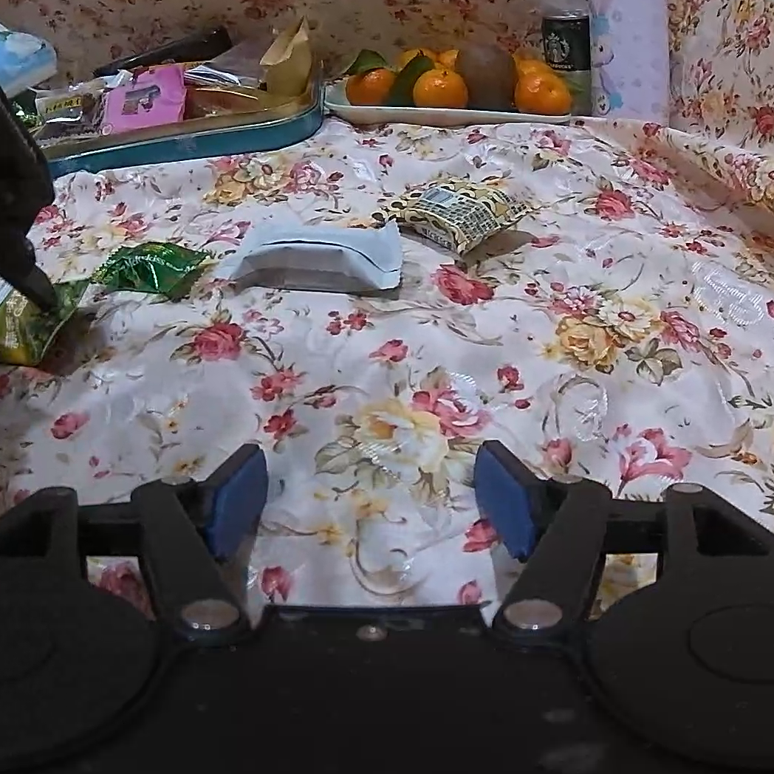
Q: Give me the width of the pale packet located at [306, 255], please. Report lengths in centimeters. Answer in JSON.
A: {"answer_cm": 2.7}
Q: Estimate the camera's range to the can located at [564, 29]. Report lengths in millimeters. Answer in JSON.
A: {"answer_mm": 383}
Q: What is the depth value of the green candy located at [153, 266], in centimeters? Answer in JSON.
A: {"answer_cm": 23.7}
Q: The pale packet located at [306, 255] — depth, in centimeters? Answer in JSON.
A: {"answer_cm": 22.5}
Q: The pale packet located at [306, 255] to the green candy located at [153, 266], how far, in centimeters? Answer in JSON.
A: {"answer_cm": 7.4}
